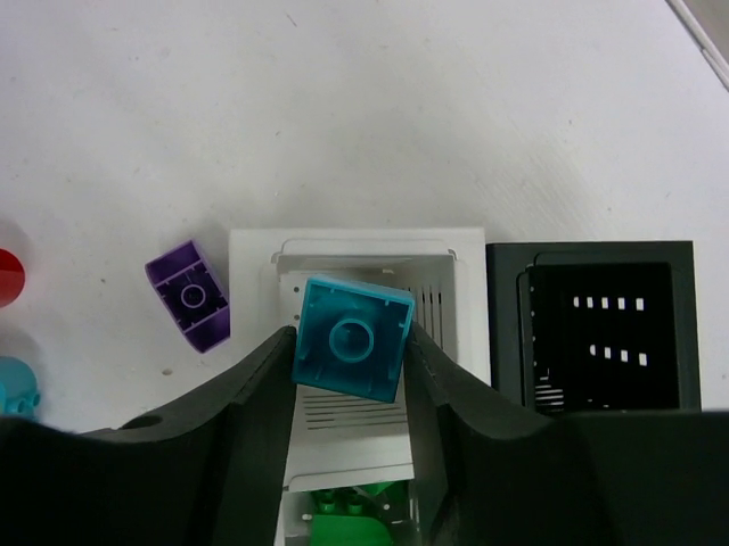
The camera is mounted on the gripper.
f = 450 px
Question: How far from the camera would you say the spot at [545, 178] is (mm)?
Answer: 347

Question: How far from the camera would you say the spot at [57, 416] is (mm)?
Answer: 275

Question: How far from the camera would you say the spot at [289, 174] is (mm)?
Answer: 308

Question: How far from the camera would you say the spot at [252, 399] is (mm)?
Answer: 86

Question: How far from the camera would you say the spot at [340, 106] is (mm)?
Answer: 316

